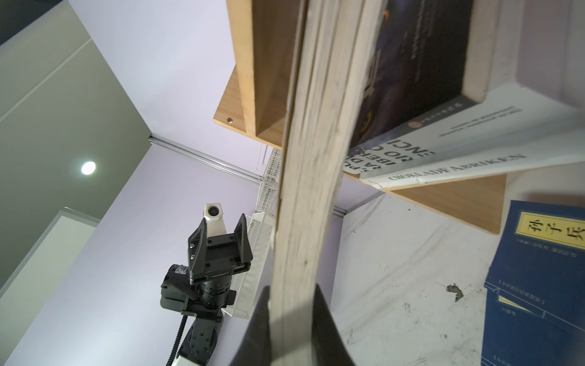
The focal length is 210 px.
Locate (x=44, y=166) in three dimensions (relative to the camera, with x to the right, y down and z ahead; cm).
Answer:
(-179.4, -7.8, 150.8)

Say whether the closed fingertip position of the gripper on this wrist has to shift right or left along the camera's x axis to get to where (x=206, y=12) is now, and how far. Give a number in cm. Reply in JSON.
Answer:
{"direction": "left", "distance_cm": 15.9}

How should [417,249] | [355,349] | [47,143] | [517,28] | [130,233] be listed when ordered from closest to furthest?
1. [517,28]
2. [417,249]
3. [355,349]
4. [130,233]
5. [47,143]

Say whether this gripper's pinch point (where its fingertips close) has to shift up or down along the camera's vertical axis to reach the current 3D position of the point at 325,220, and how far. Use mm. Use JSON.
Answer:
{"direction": "up", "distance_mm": 39}

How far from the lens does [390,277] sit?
53.5 centimetres

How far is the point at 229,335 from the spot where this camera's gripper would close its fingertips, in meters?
0.819

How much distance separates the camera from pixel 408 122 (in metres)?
0.142

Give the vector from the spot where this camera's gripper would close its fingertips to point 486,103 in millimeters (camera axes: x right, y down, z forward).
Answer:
(107, -88, 16)

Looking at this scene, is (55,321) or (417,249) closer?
(417,249)

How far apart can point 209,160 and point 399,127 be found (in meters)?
0.890

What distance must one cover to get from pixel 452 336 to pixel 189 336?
0.462m

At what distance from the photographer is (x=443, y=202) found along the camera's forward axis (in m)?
0.325

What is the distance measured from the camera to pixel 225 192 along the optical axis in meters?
0.908

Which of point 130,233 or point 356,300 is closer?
point 356,300

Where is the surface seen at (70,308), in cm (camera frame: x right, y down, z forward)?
(-70.7, 39.7, 66.6)

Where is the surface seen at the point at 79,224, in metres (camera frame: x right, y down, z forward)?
(-0.917, 0.190, 0.898)

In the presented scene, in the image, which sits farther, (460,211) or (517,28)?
(460,211)

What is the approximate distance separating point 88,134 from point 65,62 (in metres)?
0.526

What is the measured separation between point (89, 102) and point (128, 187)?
56.08 inches

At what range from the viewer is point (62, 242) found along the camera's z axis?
86.3cm

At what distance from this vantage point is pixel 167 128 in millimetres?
828

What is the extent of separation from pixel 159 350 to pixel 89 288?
0.309 metres

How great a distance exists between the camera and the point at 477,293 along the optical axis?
335 millimetres

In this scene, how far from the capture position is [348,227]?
2.893 feet

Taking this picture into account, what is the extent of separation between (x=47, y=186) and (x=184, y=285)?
202.0cm

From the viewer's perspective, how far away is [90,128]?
5.723 ft

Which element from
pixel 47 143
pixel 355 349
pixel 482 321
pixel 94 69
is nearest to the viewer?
pixel 482 321
